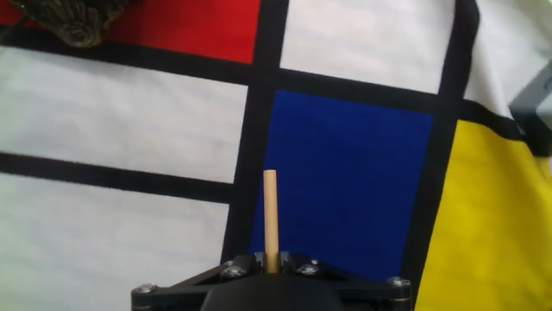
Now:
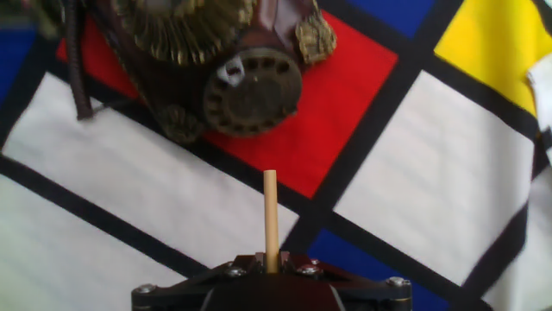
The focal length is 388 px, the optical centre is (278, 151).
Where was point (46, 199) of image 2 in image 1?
out of view
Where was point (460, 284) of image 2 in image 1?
[435, 93]
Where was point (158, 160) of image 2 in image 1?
[75, 83]
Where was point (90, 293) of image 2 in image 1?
[65, 252]
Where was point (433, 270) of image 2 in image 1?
[403, 90]
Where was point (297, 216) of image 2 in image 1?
[246, 88]
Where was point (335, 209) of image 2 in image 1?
[280, 65]
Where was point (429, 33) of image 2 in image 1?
out of view
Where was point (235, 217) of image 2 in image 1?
[181, 113]
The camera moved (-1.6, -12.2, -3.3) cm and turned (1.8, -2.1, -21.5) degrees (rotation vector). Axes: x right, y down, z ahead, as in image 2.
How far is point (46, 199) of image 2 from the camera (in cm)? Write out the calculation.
Match in image 1: out of view, so can't triangulate
Depth ≈ 40.7 cm
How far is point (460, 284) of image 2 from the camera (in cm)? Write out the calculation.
Match in image 1: (435, 93)
Lens distortion: small
With the camera's turn undone = (435, 93) rotated by (-1.8, 2.1, 21.5) degrees = (459, 169)
Disparity in y = 169 − 284 = -115 px
Pixels from centre = 169 − 151 = 18 px
Depth = (focal length × move down − pixels from centre × move ahead) ÷ disparity = (388 × (-12.2) − 18 × (-3.3)) ÷ (-115) = (-4733.6 − (-59.4)) ÷ (-115) = -4674.2 ÷ (-115) = 40.6 cm
